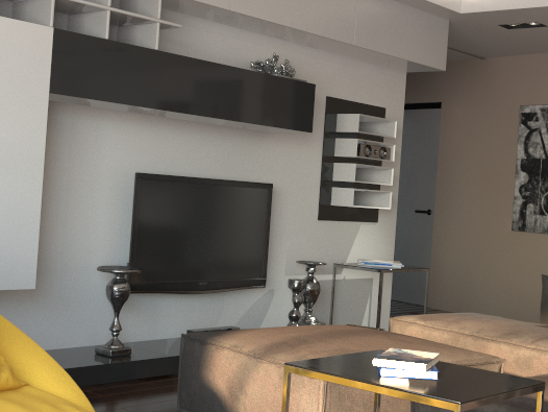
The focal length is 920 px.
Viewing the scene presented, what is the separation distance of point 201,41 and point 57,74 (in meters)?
1.34

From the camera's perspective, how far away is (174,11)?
5.64m

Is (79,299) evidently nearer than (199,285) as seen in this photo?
Yes

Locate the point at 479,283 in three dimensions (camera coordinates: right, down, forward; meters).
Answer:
(1.97, 0.74, 8.65)

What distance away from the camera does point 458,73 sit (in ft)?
29.5

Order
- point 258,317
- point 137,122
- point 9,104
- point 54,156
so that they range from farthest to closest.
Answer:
point 258,317
point 137,122
point 54,156
point 9,104

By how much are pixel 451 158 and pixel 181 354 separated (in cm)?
538

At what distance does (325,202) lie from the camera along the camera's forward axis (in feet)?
22.0

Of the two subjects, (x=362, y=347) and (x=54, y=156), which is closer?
(x=362, y=347)

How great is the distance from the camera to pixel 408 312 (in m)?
8.70

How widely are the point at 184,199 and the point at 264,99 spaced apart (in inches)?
30.7

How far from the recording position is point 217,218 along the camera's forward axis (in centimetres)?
580

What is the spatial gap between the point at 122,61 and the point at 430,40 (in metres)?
2.84

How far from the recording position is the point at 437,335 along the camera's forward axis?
194 inches

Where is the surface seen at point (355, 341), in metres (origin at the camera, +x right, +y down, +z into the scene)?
(0.35, 0.58, 3.92)

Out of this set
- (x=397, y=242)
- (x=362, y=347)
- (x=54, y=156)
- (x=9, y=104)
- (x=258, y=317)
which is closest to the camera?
(x=362, y=347)

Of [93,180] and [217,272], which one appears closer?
[93,180]

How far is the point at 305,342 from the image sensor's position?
12.8 feet

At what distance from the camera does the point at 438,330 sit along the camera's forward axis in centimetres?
493

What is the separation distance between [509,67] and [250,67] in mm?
3407

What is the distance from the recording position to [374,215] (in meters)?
7.14

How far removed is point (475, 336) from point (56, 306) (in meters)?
2.28

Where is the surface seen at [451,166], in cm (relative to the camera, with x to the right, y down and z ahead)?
(177, -40, 901)
